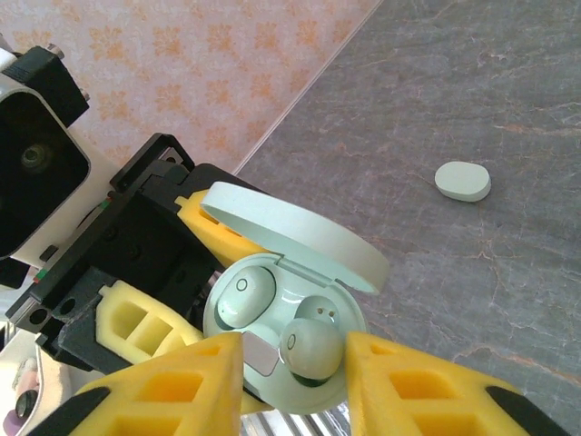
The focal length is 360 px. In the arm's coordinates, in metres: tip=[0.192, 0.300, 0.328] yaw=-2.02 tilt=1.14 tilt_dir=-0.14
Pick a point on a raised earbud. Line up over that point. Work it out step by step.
Raised earbud: pixel (311, 348)
Where the gripper would land: (295, 348)
Offset right in the picture ≈ 0.006 m
Offset up in the picture ≈ -0.001 m
Picture right, in the arm's axes = (cos(yaw), sin(yaw)) = (cos(-2.02), sin(-2.02)) = (-0.434, -0.901)
Picture up, in the arm's axes = (-sin(yaw), cos(yaw)) = (0.901, -0.434)
Move = offset right × picture right + offset up × picture up = 0.006 × (-0.434, -0.901) + (-0.001) × (0.901, -0.434) = (-0.004, -0.005) m
Goal = tip + move = (0.192, 0.300) + (-0.004, -0.005) = (0.188, 0.295) m
Distance to move = √((-0.004)² + (-0.005)²) = 0.006 m
Lined up already (within 0.02 m)? 0.006 < 0.02, so yes
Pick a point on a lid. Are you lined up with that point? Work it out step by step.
Lid: pixel (300, 236)
Where the gripper would land: (295, 348)
Offset right in the picture ≈ 0.015 m
Offset up in the picture ≈ 0.020 m
Picture right, in the arm's axes = (cos(yaw), sin(yaw)) = (cos(-2.02), sin(-2.02)) = (-0.434, -0.901)
Picture up, in the arm's axes = (-sin(yaw), cos(yaw)) = (0.901, -0.434)
Move = offset right × picture right + offset up × picture up = 0.015 × (-0.434, -0.901) + 0.020 × (0.901, -0.434) = (0.012, -0.022) m
Goal = tip + move = (0.192, 0.300) + (0.012, -0.022) = (0.204, 0.278) m
Distance to move = √(0.012² + (-0.022)²) = 0.025 m
Lined up (within 0.02 m)? 0.025 ≥ 0.02, so no
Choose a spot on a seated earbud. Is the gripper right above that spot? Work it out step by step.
Seated earbud: pixel (243, 295)
Where the gripper would land: (295, 348)
Offset right in the picture ≈ -0.019 m
Offset up in the picture ≈ 0.019 m
Picture right, in the arm's axes = (cos(yaw), sin(yaw)) = (cos(-2.02), sin(-2.02)) = (-0.434, -0.901)
Picture up, in the arm's axes = (-sin(yaw), cos(yaw)) = (0.901, -0.434)
Move = offset right × picture right + offset up × picture up = -0.019 × (-0.434, -0.901) + 0.019 × (0.901, -0.434) = (0.025, 0.009) m
Goal = tip + move = (0.192, 0.300) + (0.025, 0.009) = (0.217, 0.309) m
Distance to move = √(0.025² + 0.009²) = 0.027 m
Lined up (within 0.02 m)? 0.027 ≥ 0.02, so no
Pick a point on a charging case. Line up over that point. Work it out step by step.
Charging case: pixel (275, 316)
Where the gripper would land: (295, 348)
Offset right in the picture ≈ -0.011 m
Offset up in the picture ≈ 0.012 m
Picture right, in the arm's axes = (cos(yaw), sin(yaw)) = (cos(-2.02), sin(-2.02)) = (-0.434, -0.901)
Picture up, in the arm's axes = (-sin(yaw), cos(yaw)) = (0.901, -0.434)
Move = offset right × picture right + offset up × picture up = -0.011 × (-0.434, -0.901) + 0.012 × (0.901, -0.434) = (0.016, 0.005) m
Goal = tip + move = (0.192, 0.300) + (0.016, 0.005) = (0.208, 0.305) m
Distance to move = √(0.016² + 0.005²) = 0.017 m
Lined up already (within 0.02 m)? 0.017 < 0.02, so yes
